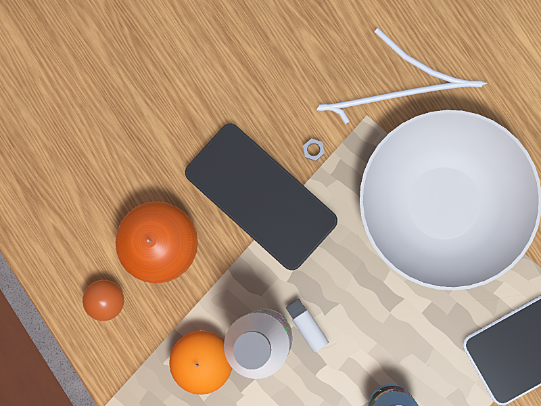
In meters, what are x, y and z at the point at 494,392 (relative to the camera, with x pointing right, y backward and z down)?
(0.212, -0.923, 0.180)

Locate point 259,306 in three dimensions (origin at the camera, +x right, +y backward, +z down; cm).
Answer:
(-1.1, -95.0, 10.1)

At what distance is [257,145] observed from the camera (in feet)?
3.129

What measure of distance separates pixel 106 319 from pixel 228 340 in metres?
0.162

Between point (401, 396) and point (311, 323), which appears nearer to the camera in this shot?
point (401, 396)

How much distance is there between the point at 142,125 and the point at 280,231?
0.175m

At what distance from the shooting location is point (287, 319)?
3.108 ft

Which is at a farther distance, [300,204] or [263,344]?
[300,204]

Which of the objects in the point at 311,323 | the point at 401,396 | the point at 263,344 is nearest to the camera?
the point at 263,344

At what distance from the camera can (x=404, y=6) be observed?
966 millimetres

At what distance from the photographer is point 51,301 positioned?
0.964 metres

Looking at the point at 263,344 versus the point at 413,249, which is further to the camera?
the point at 413,249

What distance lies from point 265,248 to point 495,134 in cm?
24.3

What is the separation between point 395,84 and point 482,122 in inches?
4.00

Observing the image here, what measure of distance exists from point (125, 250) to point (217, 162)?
0.129 m

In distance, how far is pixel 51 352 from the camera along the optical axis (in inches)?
74.75

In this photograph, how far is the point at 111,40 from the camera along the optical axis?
0.980 meters

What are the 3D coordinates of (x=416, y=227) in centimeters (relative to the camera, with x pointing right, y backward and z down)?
(14.1, -94.3, 2.4)

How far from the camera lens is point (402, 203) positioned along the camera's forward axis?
0.944 metres

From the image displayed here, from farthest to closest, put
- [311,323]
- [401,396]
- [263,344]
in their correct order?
[311,323] → [401,396] → [263,344]

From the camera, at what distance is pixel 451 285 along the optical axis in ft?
2.930

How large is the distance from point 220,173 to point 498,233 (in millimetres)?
273

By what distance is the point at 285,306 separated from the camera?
0.948m
